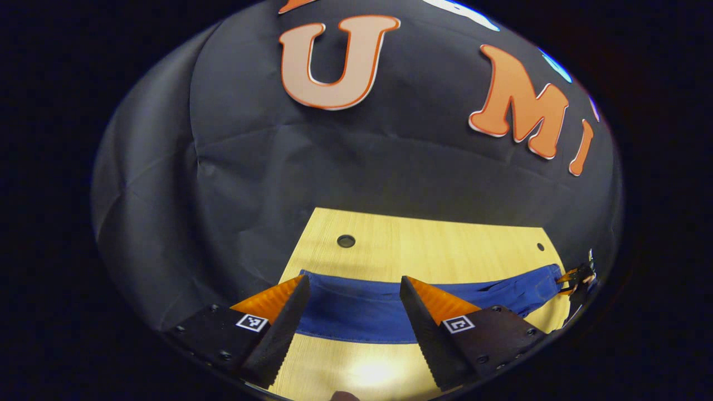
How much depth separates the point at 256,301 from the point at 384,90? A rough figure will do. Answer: around 187 mm
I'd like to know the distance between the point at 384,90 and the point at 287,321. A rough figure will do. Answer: around 394 mm
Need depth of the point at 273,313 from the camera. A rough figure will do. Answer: around 78 mm
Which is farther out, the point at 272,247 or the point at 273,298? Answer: the point at 272,247
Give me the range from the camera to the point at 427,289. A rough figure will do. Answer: around 111 mm
